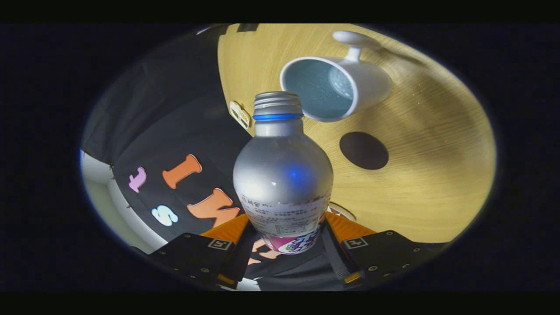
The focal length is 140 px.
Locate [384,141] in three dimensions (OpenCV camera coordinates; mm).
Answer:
(133, -33, 150)

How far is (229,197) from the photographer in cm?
65.8

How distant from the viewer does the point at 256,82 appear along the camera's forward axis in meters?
0.268

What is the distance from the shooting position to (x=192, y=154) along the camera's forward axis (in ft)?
2.032

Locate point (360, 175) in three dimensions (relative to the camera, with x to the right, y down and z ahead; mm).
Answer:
(147, 27, 241)

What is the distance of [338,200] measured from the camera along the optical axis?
1.351ft

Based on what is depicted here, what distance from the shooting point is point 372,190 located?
24.0cm

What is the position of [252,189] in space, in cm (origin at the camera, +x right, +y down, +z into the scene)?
(-1.7, 1.7, 7.9)

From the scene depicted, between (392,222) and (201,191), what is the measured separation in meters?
0.772

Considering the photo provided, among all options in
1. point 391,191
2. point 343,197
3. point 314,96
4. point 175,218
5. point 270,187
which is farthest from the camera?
point 175,218

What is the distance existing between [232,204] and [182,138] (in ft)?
1.555

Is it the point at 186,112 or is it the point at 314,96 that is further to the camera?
the point at 186,112

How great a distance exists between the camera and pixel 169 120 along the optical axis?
0.581 meters

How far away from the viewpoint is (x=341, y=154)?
24.3cm

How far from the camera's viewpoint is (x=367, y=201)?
28.2cm

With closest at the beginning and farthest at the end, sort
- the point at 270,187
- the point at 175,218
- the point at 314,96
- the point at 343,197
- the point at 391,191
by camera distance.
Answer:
the point at 270,187 → the point at 314,96 → the point at 391,191 → the point at 343,197 → the point at 175,218

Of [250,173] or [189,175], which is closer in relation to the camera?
[250,173]

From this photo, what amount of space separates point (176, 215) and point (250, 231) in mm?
750

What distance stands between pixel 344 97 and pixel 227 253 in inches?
7.32

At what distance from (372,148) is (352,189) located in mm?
163

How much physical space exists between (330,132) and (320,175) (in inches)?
6.65

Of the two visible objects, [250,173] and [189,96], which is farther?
[189,96]

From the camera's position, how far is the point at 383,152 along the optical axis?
0.530 feet
